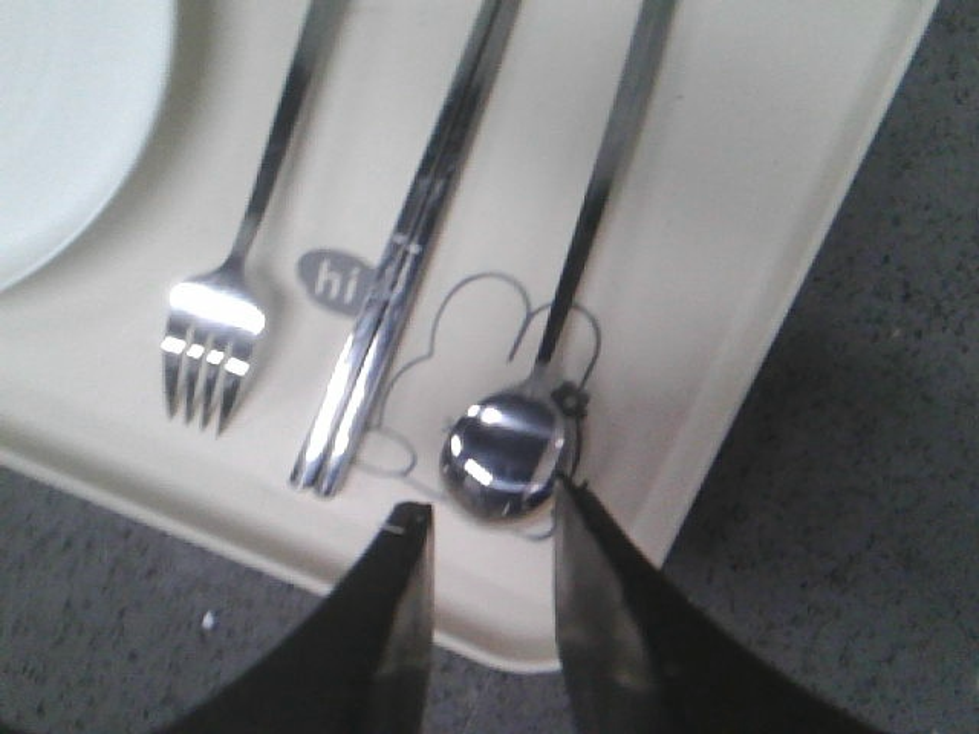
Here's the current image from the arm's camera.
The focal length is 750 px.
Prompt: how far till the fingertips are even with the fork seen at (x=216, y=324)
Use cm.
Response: 9.2 cm

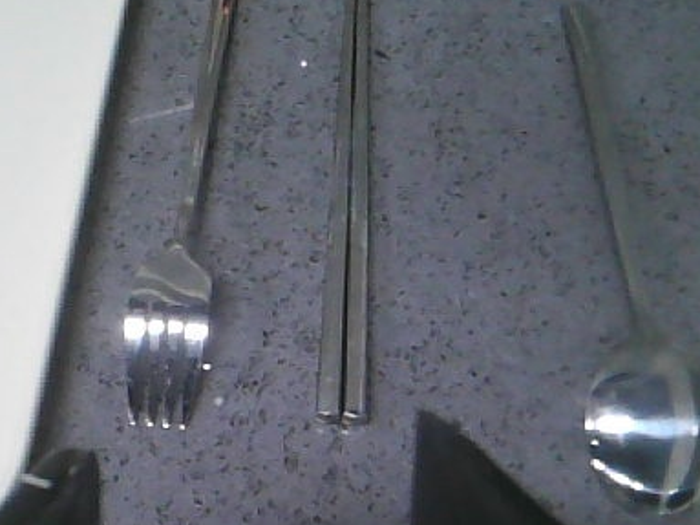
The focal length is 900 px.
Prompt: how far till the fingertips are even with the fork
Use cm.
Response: 14.7 cm

